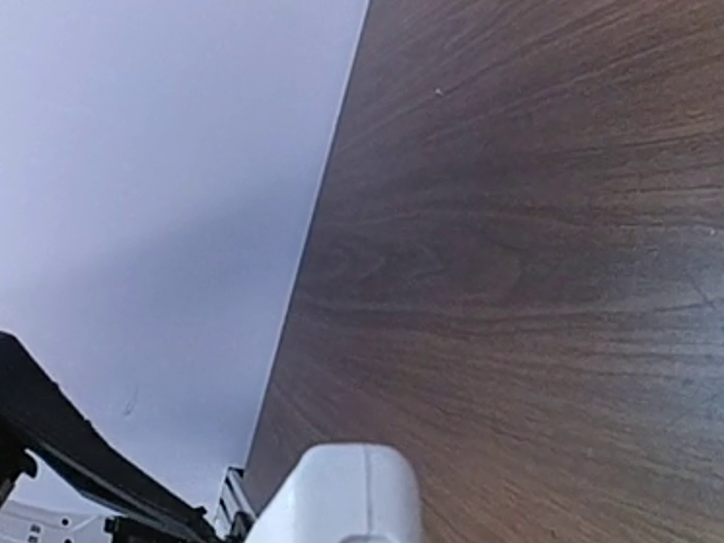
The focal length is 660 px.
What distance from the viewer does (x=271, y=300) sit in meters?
0.79

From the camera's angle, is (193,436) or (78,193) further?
(193,436)

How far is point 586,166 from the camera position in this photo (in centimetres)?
30.5

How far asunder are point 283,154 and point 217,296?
0.19m

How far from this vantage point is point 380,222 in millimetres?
548

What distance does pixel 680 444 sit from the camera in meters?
0.21

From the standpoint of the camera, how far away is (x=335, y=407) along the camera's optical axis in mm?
532

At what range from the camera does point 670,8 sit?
0.26 m

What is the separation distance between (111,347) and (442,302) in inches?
18.74

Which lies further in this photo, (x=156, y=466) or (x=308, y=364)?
(x=156, y=466)

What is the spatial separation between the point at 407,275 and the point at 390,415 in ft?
0.33

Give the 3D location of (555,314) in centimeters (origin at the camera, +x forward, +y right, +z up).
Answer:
(30.3, 9.1, -2.1)

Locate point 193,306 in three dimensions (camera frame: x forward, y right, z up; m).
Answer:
(0.764, -0.198, -0.043)

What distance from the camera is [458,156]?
441 mm

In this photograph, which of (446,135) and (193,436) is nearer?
(446,135)

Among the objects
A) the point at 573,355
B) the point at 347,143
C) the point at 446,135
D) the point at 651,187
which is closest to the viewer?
the point at 651,187

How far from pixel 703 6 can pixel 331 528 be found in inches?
10.68

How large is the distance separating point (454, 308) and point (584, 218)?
0.390 feet

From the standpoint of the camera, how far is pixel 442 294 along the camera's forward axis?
0.41 meters

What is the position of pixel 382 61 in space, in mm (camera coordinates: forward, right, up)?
(666, 23, 219)

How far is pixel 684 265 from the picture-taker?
0.23 metres

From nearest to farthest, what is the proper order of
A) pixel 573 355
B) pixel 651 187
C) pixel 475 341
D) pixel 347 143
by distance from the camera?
pixel 651 187, pixel 573 355, pixel 475 341, pixel 347 143

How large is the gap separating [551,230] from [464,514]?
150 millimetres
